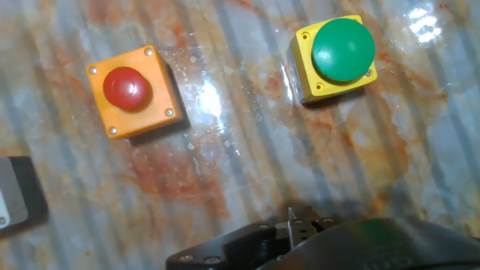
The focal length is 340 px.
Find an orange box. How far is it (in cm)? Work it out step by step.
Position in the image: (127, 123)
Edges: (96, 104), (173, 80)
Size in pixels = √((173 - 96)² + (104 - 80)²) = 81 px
Real size ≈ 8.1 cm
Distance from the camera = focal length × real size / size in pixels = 340 × 8.1 / 81 = 34.0 cm
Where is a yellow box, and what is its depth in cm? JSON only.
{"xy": [320, 88], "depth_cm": 34.9}
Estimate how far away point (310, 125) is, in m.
0.411
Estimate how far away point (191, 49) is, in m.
0.410
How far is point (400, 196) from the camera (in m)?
0.411
